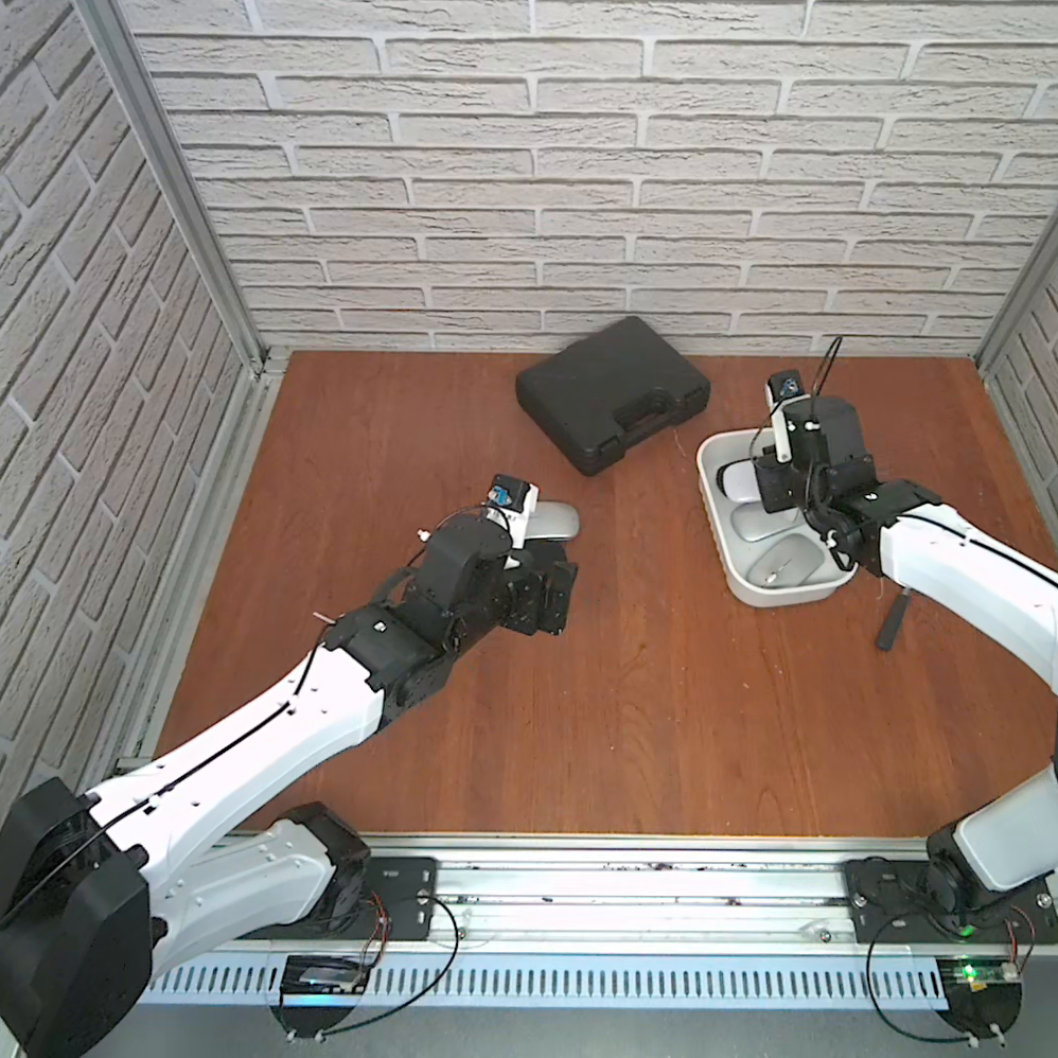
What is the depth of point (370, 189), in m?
1.04
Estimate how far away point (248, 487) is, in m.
1.07
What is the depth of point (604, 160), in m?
1.01
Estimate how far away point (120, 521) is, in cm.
91.6
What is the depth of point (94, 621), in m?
0.87
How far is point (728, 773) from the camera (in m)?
0.84
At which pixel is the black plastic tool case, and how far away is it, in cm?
(598, 393), 111.7 cm
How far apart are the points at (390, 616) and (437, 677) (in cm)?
6.2
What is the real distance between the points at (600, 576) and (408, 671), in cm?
44.4
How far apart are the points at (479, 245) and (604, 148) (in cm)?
23.4
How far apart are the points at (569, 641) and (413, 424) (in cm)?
41.8
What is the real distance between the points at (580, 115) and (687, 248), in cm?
25.6
